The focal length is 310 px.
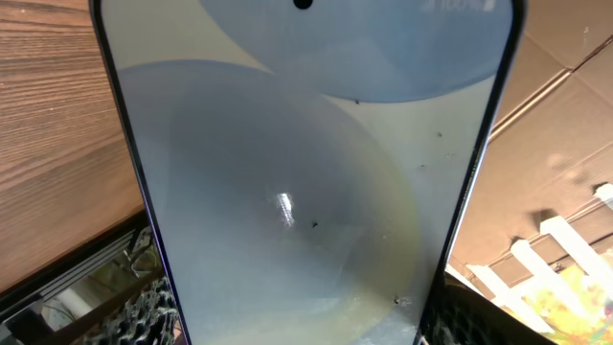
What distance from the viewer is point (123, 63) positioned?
6.2 centimetres

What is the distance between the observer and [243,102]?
0.065 meters

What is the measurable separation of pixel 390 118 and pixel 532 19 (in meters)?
0.866

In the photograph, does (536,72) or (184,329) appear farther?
(536,72)

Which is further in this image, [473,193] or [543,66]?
[473,193]

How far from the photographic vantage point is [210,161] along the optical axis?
0.071 meters

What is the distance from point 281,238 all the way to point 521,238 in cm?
105.5

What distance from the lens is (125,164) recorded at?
0.351 meters

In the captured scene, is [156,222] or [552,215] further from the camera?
[552,215]

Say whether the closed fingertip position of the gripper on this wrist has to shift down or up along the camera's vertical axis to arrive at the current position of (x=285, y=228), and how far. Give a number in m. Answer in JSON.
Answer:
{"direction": "up", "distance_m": 0.020}

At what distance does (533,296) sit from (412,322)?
3.802ft

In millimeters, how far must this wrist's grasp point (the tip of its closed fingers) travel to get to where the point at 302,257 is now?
18

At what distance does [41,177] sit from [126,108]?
0.269 meters

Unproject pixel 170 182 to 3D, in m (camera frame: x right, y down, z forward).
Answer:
(-0.032, 0.002, 0.073)

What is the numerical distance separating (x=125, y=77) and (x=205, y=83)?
1.6cm

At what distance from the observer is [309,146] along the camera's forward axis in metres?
0.068

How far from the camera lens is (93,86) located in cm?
23.6

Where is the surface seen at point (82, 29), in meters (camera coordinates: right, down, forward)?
(-0.143, -0.092, 0.196)

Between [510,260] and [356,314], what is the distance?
107.1cm

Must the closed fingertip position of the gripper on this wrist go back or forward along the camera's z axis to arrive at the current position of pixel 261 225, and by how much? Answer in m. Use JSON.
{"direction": "back", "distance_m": 0.017}

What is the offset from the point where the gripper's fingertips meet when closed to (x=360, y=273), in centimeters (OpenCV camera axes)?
(1.5, -0.7, -1.2)

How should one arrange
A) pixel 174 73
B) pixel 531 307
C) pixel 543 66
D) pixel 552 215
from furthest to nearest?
pixel 531 307 → pixel 552 215 → pixel 543 66 → pixel 174 73

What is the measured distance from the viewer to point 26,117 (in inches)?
8.21

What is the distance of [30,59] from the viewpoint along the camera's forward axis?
184 mm

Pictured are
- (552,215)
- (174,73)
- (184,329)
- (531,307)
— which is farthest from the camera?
(531,307)

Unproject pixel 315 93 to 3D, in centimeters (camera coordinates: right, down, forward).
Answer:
(0.2, -1.6, 6.3)

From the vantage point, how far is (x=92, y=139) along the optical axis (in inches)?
10.90
